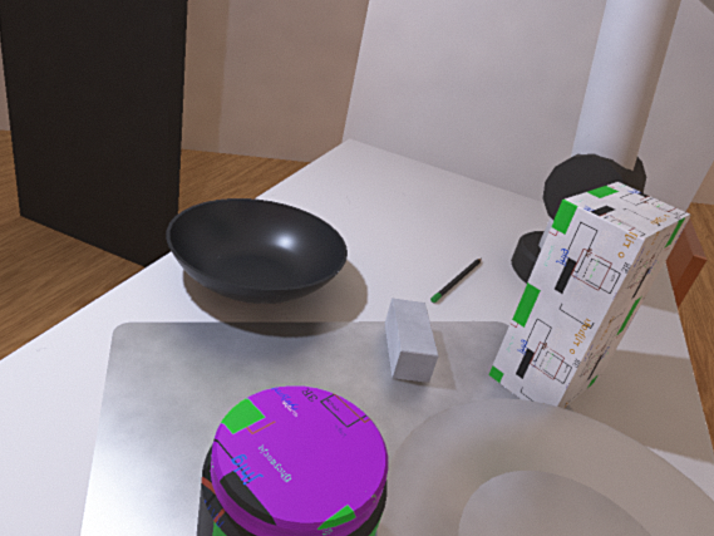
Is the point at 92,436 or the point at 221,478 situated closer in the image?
the point at 221,478

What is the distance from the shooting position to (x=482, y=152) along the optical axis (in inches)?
34.77

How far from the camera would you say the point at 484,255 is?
2.253 ft

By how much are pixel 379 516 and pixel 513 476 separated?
0.17m

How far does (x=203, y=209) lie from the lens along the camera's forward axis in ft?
1.84

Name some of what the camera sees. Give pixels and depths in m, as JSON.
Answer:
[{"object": "box", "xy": [585, 291], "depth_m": 0.409}, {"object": "pencil", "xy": [454, 281], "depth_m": 0.605}, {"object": "bowl", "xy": [256, 249], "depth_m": 0.583}]

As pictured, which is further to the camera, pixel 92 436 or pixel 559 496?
pixel 559 496

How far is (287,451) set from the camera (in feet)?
0.85

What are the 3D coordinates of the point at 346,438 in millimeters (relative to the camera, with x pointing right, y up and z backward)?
(-5, -82, -273)

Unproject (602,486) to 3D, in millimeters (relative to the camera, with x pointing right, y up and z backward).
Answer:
(176, -156, -403)

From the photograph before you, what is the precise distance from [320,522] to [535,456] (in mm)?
233

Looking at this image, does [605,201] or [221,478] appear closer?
[221,478]

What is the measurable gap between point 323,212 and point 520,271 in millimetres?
246

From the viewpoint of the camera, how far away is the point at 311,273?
1.824ft

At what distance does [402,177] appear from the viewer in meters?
0.85

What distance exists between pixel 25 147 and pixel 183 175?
0.69 meters

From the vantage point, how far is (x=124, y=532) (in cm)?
31.4

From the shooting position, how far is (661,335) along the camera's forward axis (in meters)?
0.61
